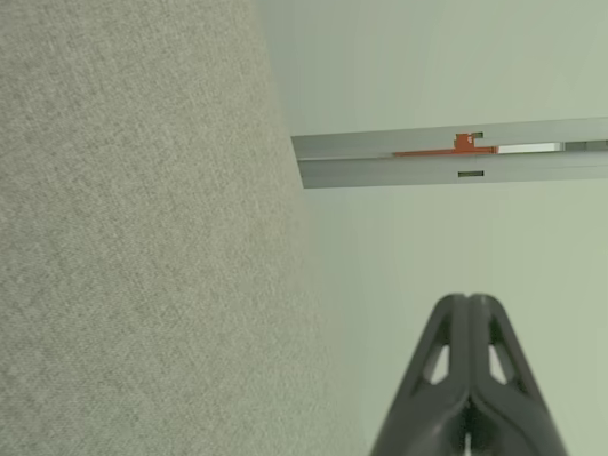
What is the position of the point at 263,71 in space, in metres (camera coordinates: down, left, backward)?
(-0.101, 0.023, -0.387)

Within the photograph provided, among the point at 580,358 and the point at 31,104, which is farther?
the point at 580,358

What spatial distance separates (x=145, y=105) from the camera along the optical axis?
26.1cm

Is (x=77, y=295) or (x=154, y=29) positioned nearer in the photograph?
(x=77, y=295)

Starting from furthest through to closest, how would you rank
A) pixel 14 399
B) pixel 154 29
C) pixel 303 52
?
pixel 303 52 → pixel 154 29 → pixel 14 399

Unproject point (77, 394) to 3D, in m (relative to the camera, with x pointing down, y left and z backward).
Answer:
(0.059, 0.077, -0.212)

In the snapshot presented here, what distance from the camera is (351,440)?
0.508 metres

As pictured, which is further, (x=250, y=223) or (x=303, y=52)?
(x=303, y=52)

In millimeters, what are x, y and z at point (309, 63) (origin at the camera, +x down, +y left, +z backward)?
(-202, -11, -723)

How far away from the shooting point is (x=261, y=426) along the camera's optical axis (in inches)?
13.09

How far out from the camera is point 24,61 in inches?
8.12

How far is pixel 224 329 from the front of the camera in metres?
0.306

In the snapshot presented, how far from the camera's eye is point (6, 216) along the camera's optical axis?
0.195 m

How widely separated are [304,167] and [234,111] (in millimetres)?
458

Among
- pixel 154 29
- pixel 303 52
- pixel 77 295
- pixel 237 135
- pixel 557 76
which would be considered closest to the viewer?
pixel 77 295

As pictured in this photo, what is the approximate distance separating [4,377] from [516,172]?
64.2 centimetres

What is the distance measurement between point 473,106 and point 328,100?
0.604 ft

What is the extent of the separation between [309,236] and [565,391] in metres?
0.625

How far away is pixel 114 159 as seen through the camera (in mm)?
241

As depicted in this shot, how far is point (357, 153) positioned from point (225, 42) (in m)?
0.437

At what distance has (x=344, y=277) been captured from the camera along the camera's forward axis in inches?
33.83

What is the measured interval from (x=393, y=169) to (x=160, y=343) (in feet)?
1.799

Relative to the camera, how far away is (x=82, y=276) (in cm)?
22.0
